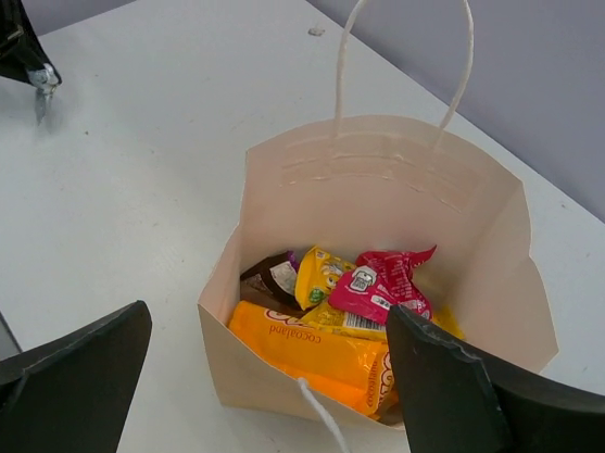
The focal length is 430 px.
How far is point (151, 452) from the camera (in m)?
0.424
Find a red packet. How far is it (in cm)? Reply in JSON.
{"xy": [386, 284], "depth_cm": 37.7}
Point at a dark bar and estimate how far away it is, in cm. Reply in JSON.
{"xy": [267, 282], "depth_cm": 40.4}
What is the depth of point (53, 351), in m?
0.096
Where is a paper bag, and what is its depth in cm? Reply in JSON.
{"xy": [394, 185], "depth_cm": 33.8}
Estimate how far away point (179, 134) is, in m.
0.630
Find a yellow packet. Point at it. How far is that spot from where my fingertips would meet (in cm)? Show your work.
Where the fingertips would meet: pixel (268, 314), depth ~ 14.9 cm
Yellow packet: pixel (320, 277), depth ~ 38.9 cm
Forward = object depth - fingertip depth = 38.9 - 14.9 = 24.0 cm
Right of the fingertips ~ 3.8 cm
Down from the fingertips ~ -0.7 cm
Straight-line distance = sqrt(forward**2 + right**2 + down**2) = sqrt(24.0**2 + 3.8**2 + (-0.7)**2) = 24.3 cm
